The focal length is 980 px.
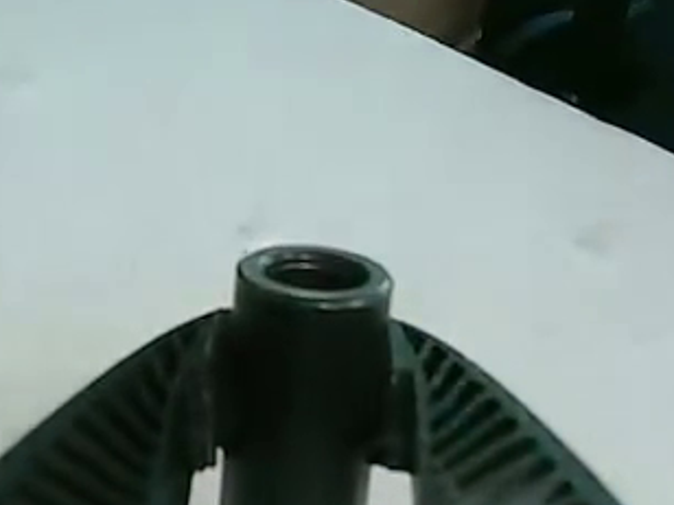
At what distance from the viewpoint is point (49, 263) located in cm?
33.2

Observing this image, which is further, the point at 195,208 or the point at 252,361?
the point at 195,208

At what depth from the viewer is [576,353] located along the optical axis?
349mm

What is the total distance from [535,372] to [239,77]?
0.204 m

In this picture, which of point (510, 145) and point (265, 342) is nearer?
point (265, 342)

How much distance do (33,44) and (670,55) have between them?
16.47 inches

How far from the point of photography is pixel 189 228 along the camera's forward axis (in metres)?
0.359

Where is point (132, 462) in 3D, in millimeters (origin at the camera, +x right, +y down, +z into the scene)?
(-21, 22, 103)

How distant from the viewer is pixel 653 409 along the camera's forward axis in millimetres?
334

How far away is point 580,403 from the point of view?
33.0 cm

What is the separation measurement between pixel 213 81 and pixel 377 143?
0.266 feet

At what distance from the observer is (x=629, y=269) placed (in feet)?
1.301

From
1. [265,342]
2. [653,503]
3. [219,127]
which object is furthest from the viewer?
[219,127]

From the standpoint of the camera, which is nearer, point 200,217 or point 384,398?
point 384,398

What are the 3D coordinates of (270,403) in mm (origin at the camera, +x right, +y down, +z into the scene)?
(-8, 19, 126)

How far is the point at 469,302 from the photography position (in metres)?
0.359

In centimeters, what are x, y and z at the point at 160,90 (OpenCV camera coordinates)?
(-7.8, -7.2, 43.2)

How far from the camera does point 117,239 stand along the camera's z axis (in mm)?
347

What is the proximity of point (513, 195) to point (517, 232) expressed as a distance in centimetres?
2.7

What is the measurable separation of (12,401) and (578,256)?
22.3 cm

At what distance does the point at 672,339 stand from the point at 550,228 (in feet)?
0.227

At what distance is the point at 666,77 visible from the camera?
2.171 ft

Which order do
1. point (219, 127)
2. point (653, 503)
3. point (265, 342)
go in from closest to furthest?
point (265, 342) → point (653, 503) → point (219, 127)
